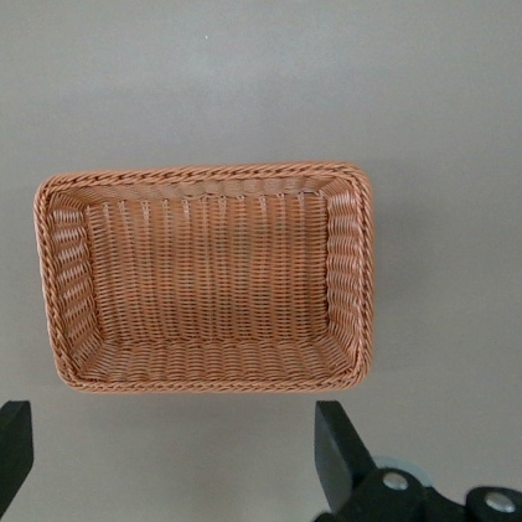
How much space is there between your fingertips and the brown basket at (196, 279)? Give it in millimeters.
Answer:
391 mm
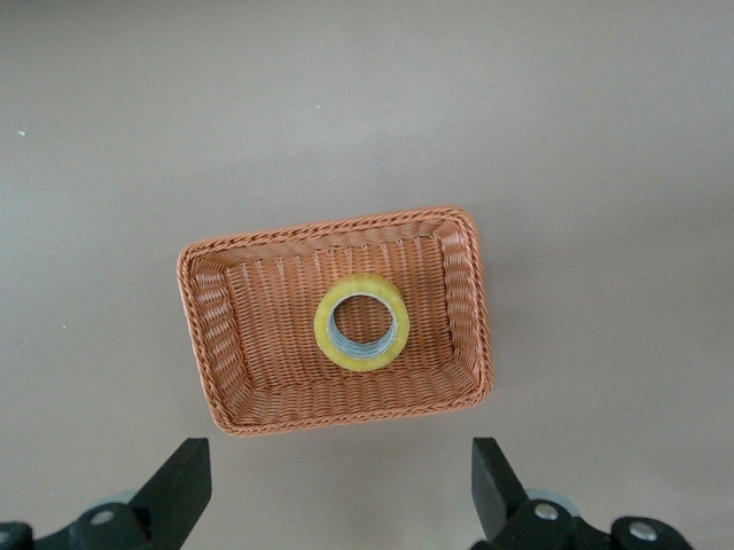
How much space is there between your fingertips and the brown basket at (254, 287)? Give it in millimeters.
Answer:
426 mm
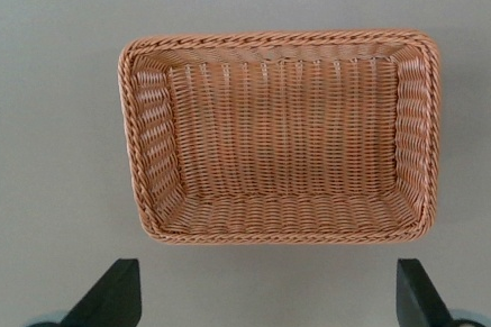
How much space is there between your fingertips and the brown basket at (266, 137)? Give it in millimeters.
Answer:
371 mm
